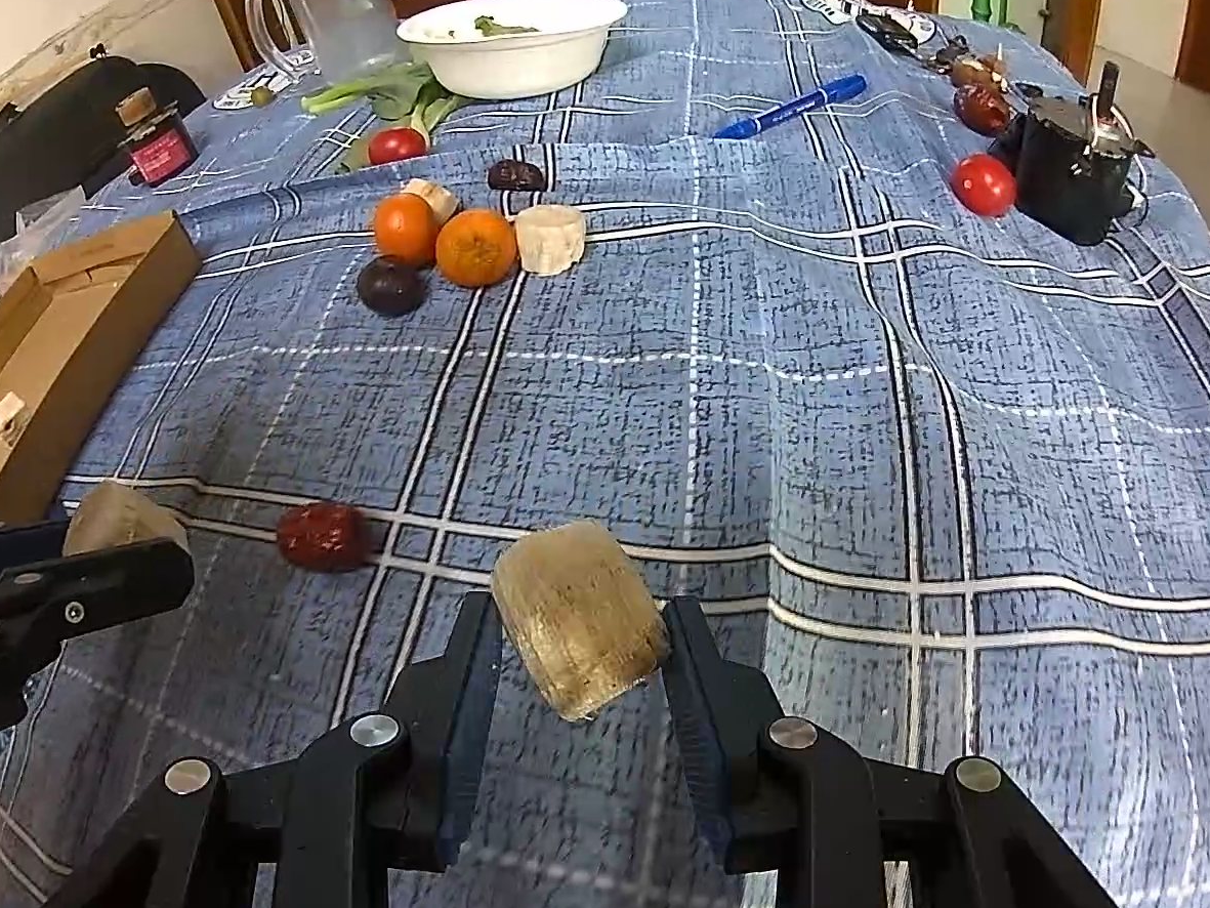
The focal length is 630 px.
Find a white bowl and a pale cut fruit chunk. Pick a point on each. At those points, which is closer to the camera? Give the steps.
White bowl: at (478, 66), depth ≈ 33.2 cm
Pale cut fruit chunk: at (575, 607), depth ≈ 10.6 cm
Comparison: 10.6 < 33.2
Closer: pale cut fruit chunk
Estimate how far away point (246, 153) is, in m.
0.42
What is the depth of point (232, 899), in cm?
5.2
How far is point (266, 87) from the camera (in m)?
0.49
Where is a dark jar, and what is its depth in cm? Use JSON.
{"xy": [160, 143], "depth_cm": 41.8}
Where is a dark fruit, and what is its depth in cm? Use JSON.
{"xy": [387, 283], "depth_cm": 23.7}
